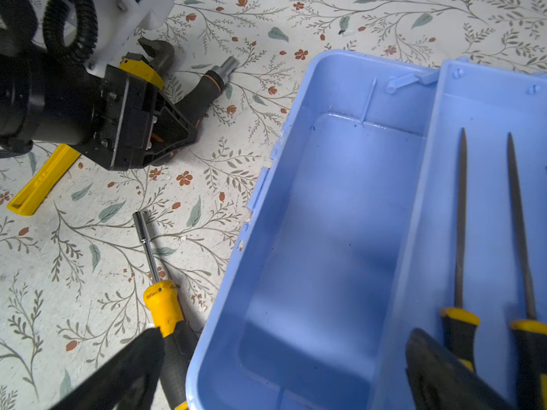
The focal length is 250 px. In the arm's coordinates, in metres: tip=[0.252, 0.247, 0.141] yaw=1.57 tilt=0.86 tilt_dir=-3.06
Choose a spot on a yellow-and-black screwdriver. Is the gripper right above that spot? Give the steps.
Yellow-and-black screwdriver: pixel (162, 304)
Going straight down, the gripper lands at: (295, 324)
Gap right in the picture ≈ -0.110 m
Gap up in the picture ≈ 0.016 m
Picture right, in the arm's axes = (cos(yaw), sin(yaw)) = (cos(1.57), sin(1.57)) = (0.001, 1.000)
Picture up, in the arm's axes = (-sin(yaw), cos(yaw)) = (-1.000, 0.001)
Move = gap right × picture right + gap up × picture up = -0.110 × (0.001, 1.000) + 0.016 × (-1.000, 0.001) = (-0.016, -0.110) m
Target = tip + move = (0.252, 0.247) + (-0.016, -0.110) = (0.236, 0.137) m
Length of the move = √((-0.016)² + (-0.110)²) = 0.111 m
Lined up (within 0.02 m)? 0.111 ≥ 0.02, so no
